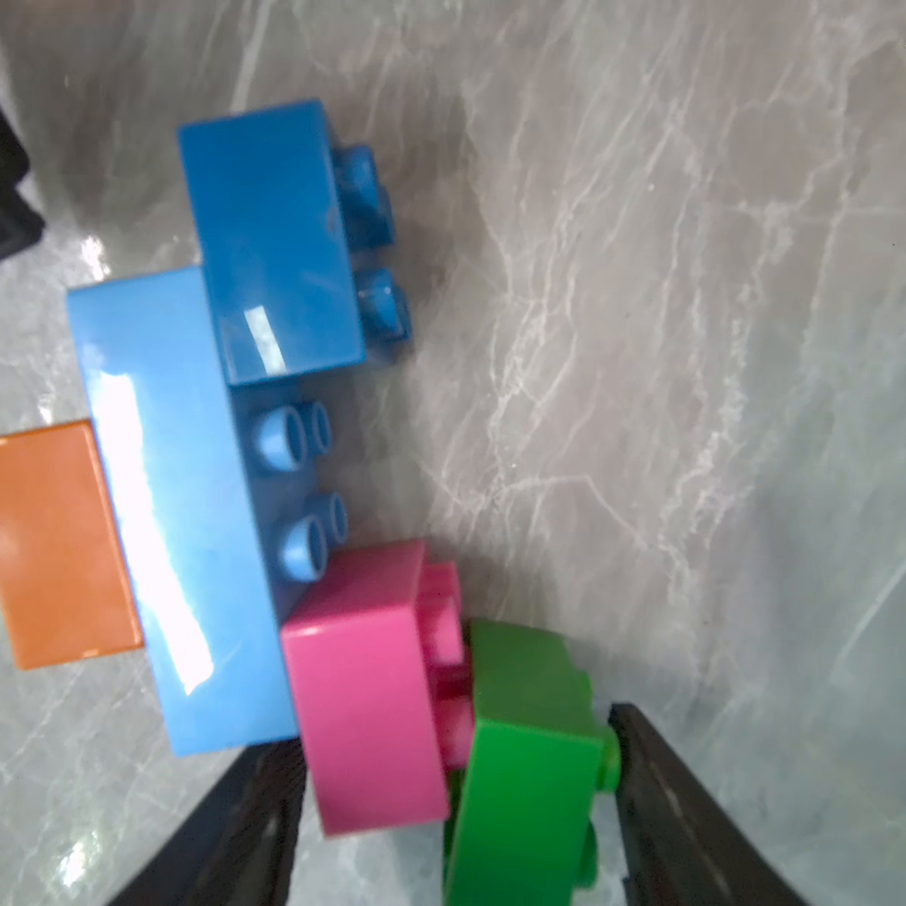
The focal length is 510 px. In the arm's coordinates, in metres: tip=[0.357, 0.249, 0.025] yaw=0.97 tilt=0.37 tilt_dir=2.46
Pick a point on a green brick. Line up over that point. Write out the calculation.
Green brick: pixel (521, 851)
Going straight down, the gripper lands at: (461, 732)
Offset right in the picture ≈ 0.008 m
Offset up in the picture ≈ -0.004 m
Picture right, in the arm's axes = (cos(yaw), sin(yaw)) = (cos(0.97), sin(0.97)) = (0.565, 0.825)
Picture up, in the arm's axes = (-sin(yaw), cos(yaw)) = (-0.825, 0.565)
Move = offset right * picture right + offset up * picture up = 0.008 * (0.565, 0.825) + (-0.004) * (-0.825, 0.565) = (0.008, 0.004) m
New position = tip + move = (0.357, 0.249) + (0.008, 0.004) = (0.365, 0.253) m
Distance to move = sqrt(0.008^2 + 0.004^2) = 0.009 m
Lined up before moving (within 0.02 m)? 0.009 < 0.02, so yes
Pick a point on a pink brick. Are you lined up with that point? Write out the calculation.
Pink brick: pixel (375, 652)
Going straight down, the gripper lands at: (461, 732)
Offset right in the picture ≈ -0.013 m
Offset up in the picture ≈ 0.025 m
Picture right, in the arm's axes = (cos(yaw), sin(yaw)) = (cos(0.97), sin(0.97)) = (0.565, 0.825)
Picture up, in the arm's axes = (-sin(yaw), cos(yaw)) = (-0.825, 0.565)
Move = offset right * picture right + offset up * picture up = -0.013 * (0.565, 0.825) + 0.025 * (-0.825, 0.565) = (-0.028, 0.003) m
New position = tip + move = (0.357, 0.249) + (-0.028, 0.003) = (0.329, 0.252) m
Distance to move = sqrt((-0.028)^2 + 0.003^2) = 0.028 m
Lined up (within 0.02 m)? 0.028 >= 0.02, so no
